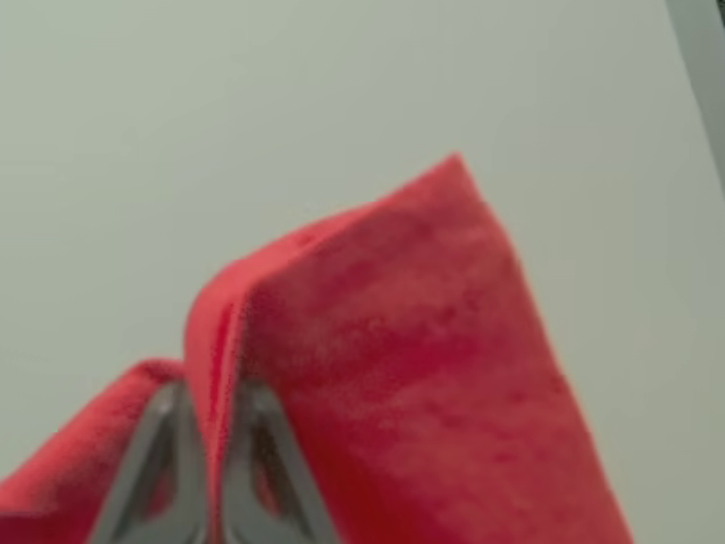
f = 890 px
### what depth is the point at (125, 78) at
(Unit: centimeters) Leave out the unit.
56.0

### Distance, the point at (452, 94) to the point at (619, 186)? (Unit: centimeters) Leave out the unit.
12.4

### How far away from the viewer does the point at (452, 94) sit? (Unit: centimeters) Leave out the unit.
59.7

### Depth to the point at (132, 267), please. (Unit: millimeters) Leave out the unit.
573

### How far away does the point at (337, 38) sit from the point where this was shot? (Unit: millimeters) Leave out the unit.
581

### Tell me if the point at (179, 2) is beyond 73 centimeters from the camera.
no

